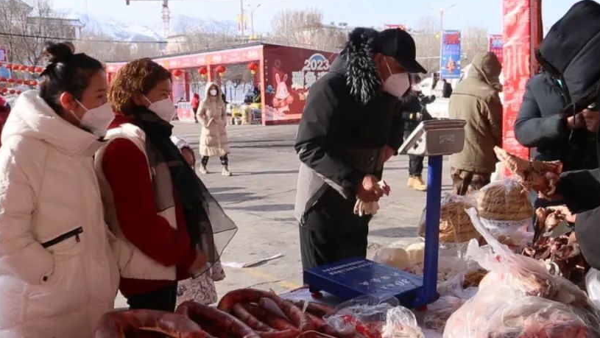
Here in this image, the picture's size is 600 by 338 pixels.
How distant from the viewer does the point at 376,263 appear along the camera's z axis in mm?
2380

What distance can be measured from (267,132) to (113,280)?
17.6 m

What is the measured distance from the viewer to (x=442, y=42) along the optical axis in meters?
34.7

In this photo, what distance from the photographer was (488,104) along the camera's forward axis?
5399 millimetres

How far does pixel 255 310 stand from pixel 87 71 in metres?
1.04

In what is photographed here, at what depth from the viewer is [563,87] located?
1.44 meters

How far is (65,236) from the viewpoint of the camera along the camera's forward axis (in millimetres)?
1905

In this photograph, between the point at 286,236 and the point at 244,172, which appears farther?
the point at 244,172

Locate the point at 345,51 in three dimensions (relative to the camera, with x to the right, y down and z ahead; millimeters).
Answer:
(232, -593, 2731)

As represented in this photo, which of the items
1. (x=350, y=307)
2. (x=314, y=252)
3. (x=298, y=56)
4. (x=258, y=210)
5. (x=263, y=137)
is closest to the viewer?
(x=350, y=307)

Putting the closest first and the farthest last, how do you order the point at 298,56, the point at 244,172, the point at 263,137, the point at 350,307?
the point at 350,307
the point at 244,172
the point at 263,137
the point at 298,56

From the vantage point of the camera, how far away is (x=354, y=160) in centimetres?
276

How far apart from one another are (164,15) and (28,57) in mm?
34365

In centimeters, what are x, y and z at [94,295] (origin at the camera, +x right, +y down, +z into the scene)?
(-74, 45, 197)

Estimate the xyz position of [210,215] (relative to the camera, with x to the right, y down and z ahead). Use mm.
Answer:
(-383, 200, 2345)

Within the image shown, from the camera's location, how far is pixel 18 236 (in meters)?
1.81

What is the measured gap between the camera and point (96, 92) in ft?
6.50

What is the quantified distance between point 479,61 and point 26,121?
455 cm

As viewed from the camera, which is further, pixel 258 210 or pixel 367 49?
pixel 258 210

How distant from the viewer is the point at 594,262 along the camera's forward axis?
4.12 feet

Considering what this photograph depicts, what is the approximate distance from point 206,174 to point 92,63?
8460 mm

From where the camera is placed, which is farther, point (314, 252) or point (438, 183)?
point (314, 252)

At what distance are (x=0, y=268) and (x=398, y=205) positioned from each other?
5.98 meters
